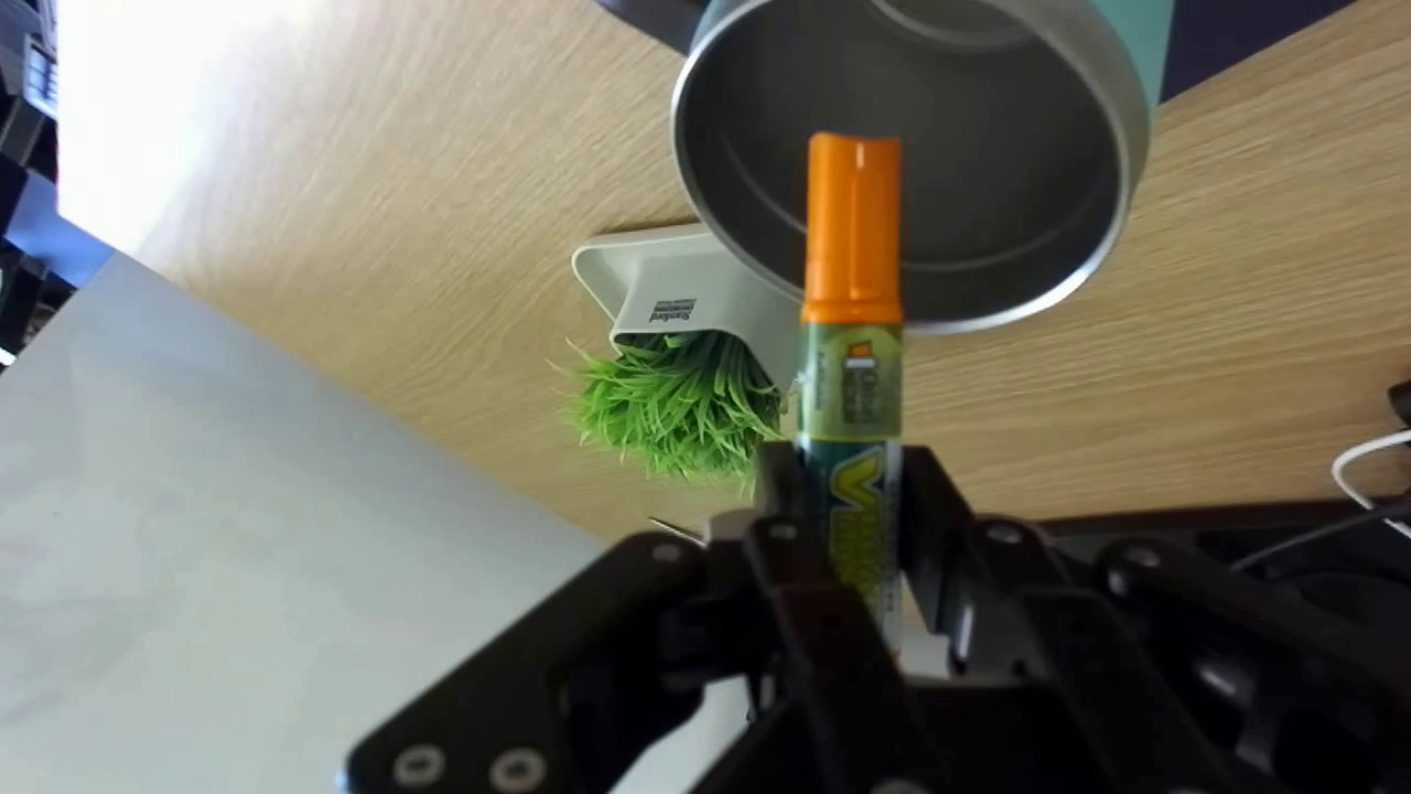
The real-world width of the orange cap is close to 1.7 cm.
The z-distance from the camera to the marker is 14.8 cm.
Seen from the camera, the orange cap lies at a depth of 15.0 cm.
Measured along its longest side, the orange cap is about 3.5 cm.
